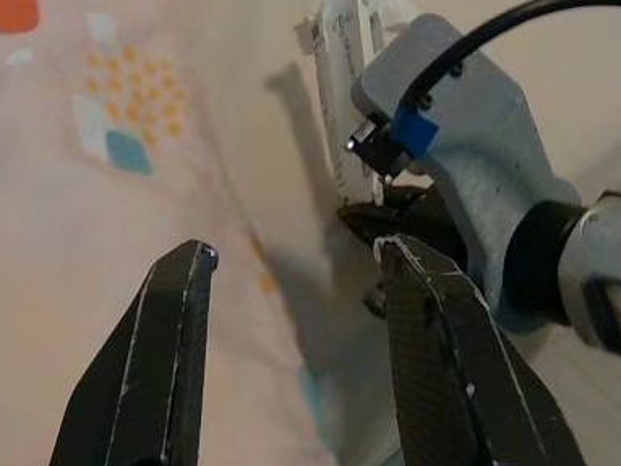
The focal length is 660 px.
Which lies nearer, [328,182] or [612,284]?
[612,284]

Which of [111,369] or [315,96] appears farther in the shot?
[315,96]

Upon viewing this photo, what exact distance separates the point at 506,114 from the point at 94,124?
158mm

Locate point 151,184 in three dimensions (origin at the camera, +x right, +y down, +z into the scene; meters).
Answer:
(-0.062, -0.019, 0.248)

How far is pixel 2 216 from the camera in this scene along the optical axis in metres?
0.21

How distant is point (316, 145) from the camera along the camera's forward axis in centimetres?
39.3

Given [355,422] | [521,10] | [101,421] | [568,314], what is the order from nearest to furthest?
[101,421] < [521,10] < [568,314] < [355,422]

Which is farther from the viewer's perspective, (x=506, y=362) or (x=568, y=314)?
(x=568, y=314)

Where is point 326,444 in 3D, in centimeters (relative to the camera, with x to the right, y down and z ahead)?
(0.5, 7.4, 23.3)

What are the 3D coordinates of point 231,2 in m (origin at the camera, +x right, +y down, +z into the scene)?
(-0.058, -0.167, 0.458)

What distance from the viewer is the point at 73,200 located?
22.2 centimetres

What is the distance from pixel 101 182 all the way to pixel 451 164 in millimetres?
129

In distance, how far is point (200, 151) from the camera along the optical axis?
0.28 meters

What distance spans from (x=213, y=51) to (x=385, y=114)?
227 mm

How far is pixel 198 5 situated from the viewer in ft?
1.48

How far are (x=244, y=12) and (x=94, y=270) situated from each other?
0.973 feet

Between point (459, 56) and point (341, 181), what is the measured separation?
14.2 cm

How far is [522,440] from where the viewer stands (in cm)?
7.1

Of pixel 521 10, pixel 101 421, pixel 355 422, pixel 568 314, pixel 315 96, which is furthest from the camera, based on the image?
pixel 315 96

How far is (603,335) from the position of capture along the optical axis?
9.52 inches

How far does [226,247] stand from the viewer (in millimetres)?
252

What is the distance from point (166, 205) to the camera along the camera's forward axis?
0.24 metres

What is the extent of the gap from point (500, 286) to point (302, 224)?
12.7 centimetres
